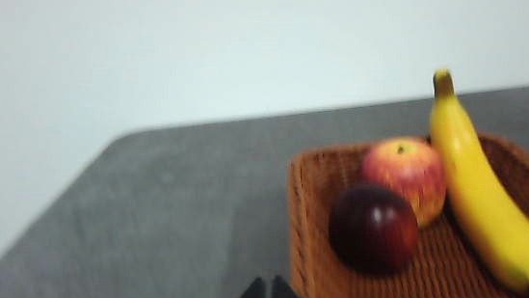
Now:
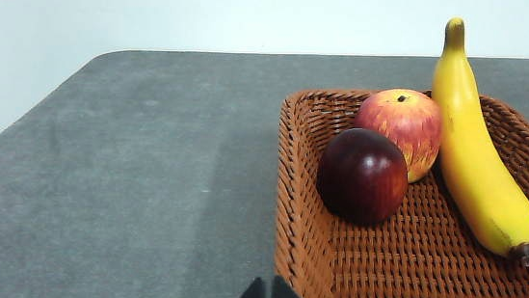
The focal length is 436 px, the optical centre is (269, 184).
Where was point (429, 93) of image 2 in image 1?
[428, 139]
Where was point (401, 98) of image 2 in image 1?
[400, 150]
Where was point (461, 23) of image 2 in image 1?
[446, 74]
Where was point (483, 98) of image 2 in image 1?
[483, 138]
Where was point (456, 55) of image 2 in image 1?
[448, 102]
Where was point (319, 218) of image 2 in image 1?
[335, 275]
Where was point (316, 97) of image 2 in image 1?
[320, 156]
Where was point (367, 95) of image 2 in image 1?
[369, 150]
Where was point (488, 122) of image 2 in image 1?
[491, 160]
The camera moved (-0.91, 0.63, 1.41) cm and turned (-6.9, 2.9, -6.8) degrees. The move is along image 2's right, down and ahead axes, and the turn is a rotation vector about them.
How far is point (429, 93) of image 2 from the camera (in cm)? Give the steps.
Same point in image 1: (428, 139)
Lens distortion: small
Without the rotation = (428, 139) rotated by (6.9, -2.9, 6.8) degrees = (413, 104)
Parallax in x = 413 − 429 = -16 px
Pixels from centre = 413 − 269 = 144 px
Depth = (focal length × move right − pixels from centre × move ahead) / parallax = (436 × (-0.91) − 144 × 1.41) / (-16) = (-396.76 − 203.04) / (-16) = -599.8 / (-16) = 37.5 cm
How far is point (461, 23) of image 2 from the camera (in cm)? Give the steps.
Same point in image 1: (446, 74)
Lens distortion: small
Without the rotation = (446, 74) rotated by (6.9, -2.9, 6.8) degrees = (442, 40)
Parallax in x = 442 − 461 = -19 px
Pixels from centre = 442 − 269 = 173 px
Depth = (focal length × move right − pixels from centre × move ahead) / parallax = (436 × (-0.91) − 173 × 1.41) / (-19) = (-396.76 − 243.93) / (-19) = -640.69 / (-19) = 33.7 cm
